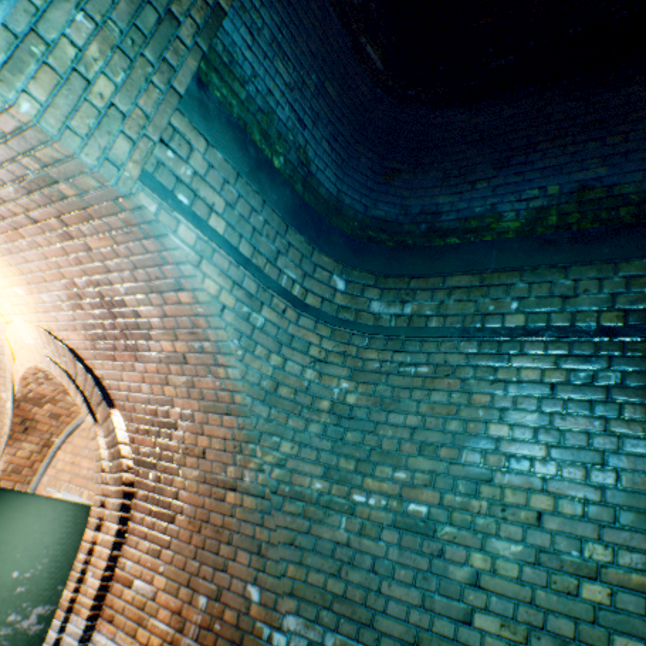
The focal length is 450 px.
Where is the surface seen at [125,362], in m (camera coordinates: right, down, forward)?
(-1.60, 0.34, 3.86)

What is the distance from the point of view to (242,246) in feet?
10.2

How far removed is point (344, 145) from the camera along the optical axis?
4.00m

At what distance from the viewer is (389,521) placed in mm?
2745

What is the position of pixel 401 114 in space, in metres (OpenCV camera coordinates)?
(0.76, -1.96, 4.39)

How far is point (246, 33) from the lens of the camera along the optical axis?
3.18 m

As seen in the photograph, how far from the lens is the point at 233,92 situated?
308 centimetres

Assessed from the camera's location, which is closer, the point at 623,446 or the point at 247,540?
the point at 623,446

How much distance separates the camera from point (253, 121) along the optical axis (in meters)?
3.22

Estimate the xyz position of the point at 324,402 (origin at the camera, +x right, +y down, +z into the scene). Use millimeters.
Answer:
(22, 589, 3306)

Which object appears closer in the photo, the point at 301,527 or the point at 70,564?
the point at 301,527

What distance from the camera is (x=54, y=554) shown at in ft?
13.7

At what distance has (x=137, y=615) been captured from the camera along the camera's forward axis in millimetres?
3463

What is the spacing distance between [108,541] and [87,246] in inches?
95.4

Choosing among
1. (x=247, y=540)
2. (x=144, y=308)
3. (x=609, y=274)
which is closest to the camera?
(x=609, y=274)

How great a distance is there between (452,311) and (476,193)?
1.09m

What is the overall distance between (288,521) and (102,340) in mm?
2190

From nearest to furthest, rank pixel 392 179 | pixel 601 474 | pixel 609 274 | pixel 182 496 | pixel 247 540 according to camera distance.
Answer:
pixel 601 474 → pixel 609 274 → pixel 247 540 → pixel 182 496 → pixel 392 179

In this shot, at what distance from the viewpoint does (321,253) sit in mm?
3687

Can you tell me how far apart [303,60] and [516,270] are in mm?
2274

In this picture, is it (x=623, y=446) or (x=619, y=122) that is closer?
(x=623, y=446)

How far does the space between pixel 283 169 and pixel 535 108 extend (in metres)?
2.16

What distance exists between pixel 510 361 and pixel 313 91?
8.49ft
